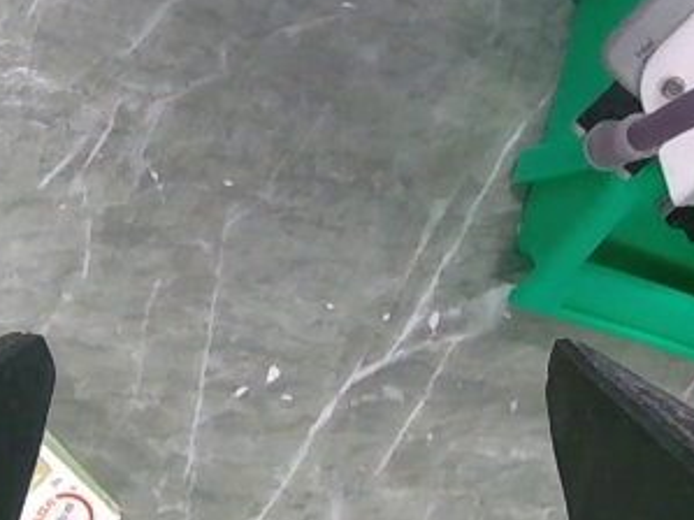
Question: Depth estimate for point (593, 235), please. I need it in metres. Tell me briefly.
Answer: The camera is 0.307 meters from point (593, 235).

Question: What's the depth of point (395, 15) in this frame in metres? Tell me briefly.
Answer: That's 0.355 meters.

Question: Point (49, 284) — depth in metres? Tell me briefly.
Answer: 0.311 meters from the camera.

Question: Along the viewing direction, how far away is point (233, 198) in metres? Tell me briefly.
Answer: Looks like 0.332 meters.

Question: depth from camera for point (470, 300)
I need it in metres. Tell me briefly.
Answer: 0.362 meters.

